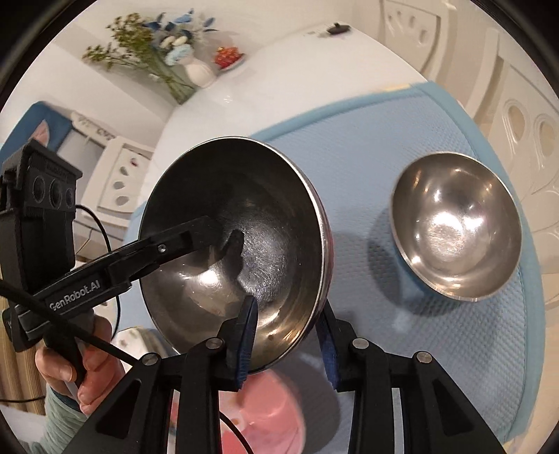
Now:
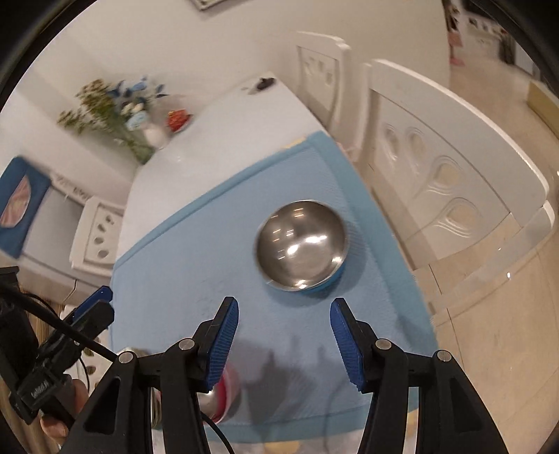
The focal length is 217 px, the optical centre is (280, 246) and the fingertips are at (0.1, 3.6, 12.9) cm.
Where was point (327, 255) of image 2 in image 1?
[483, 242]
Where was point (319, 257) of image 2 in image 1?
[470, 242]
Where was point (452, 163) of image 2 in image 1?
out of view
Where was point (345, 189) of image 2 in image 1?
[479, 154]
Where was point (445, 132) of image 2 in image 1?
out of view
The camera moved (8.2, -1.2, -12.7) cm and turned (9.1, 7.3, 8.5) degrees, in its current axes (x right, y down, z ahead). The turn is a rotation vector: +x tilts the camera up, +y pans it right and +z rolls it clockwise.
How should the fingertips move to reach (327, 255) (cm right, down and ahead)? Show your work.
In image 1: (483, 242)
Lens distortion: too large to triangulate
Depth ~ 26.2 cm
Right of the camera = (x - centre x) * depth / focal length = (327 - 280) * 26.2 / 217 = 5.7 cm
Down from the camera = (y - centre y) * depth / focal length = (255 - 246) * 26.2 / 217 = 1.1 cm
Offset = (right, down, depth) - fingertips = (5.7, 1.1, 26.2) - (0.1, 3.6, 12.9) = (5.6, -2.5, 13.3) cm
Between the fingers? no
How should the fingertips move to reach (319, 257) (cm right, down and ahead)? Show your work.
In image 1: (470, 242)
Lens distortion: too large to triangulate
Depth ~ 26.8 cm
Right of the camera = (x - centre x) * depth / focal length = (319 - 280) * 26.8 / 217 = 4.8 cm
Down from the camera = (y - centre y) * depth / focal length = (257 - 246) * 26.8 / 217 = 1.4 cm
Offset = (right, down, depth) - fingertips = (4.8, 1.4, 26.8) - (0.1, 3.6, 12.9) = (4.7, -2.2, 13.9) cm
Between the fingers? no
